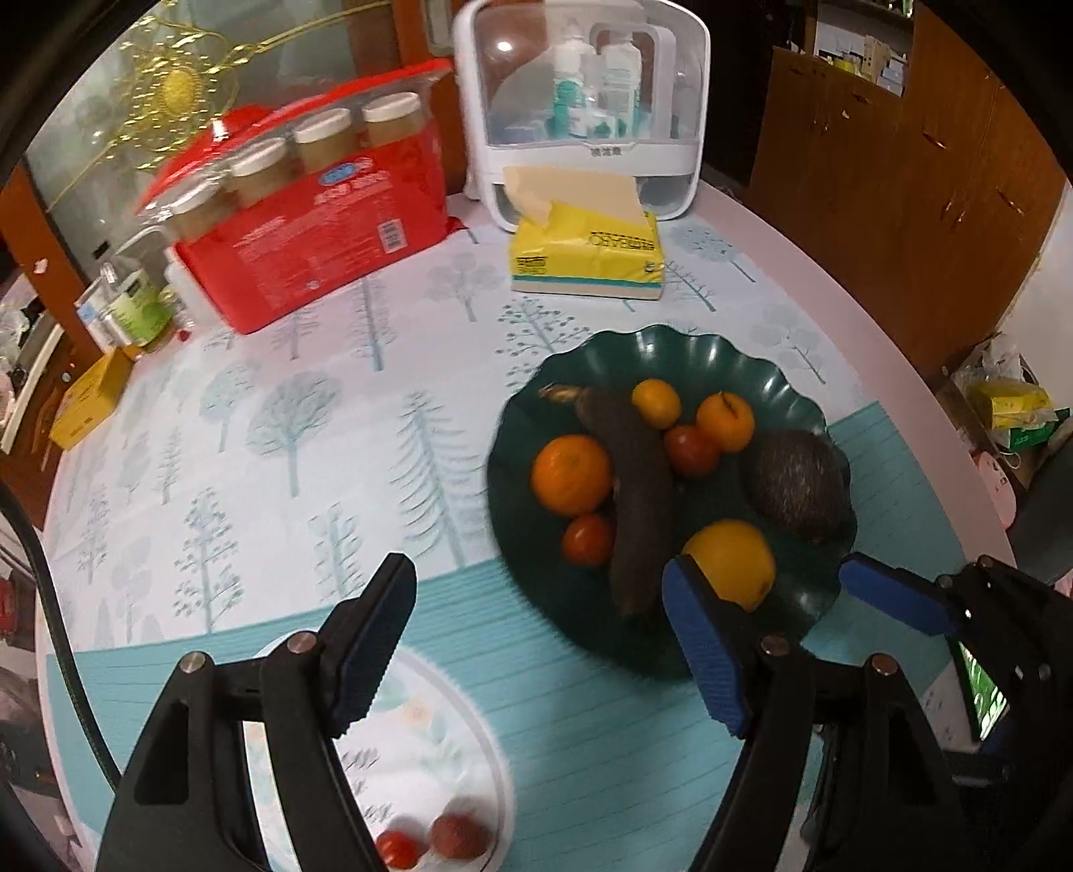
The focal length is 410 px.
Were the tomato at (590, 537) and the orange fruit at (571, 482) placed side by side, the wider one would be the orange fruit.
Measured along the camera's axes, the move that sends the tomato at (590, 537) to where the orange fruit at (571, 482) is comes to 0.4 in left, 1.1 in up and 0.2 in forward.
